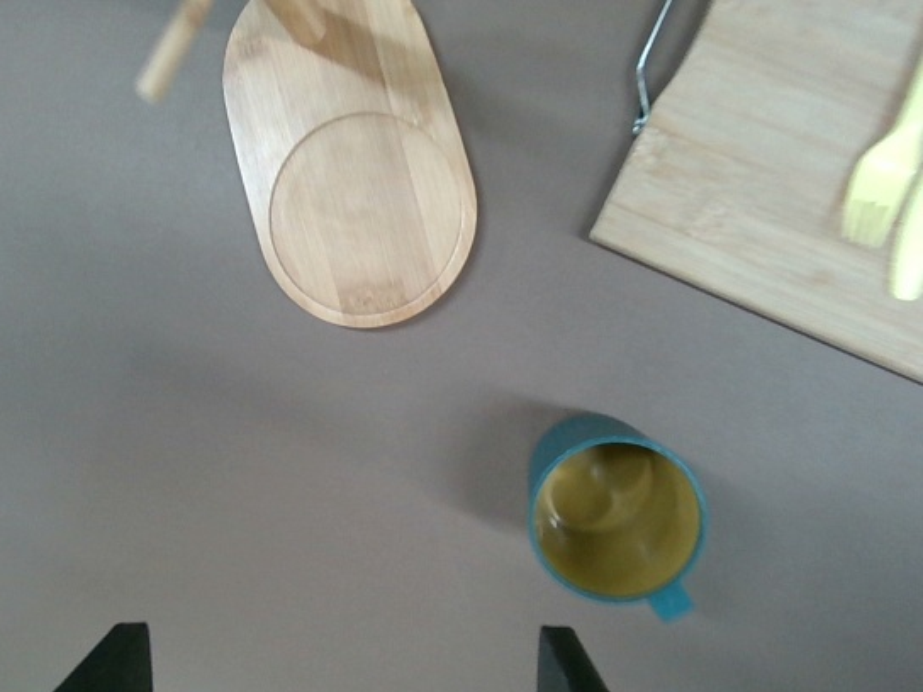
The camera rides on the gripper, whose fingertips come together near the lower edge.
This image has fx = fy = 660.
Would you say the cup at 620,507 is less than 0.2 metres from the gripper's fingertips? Nope
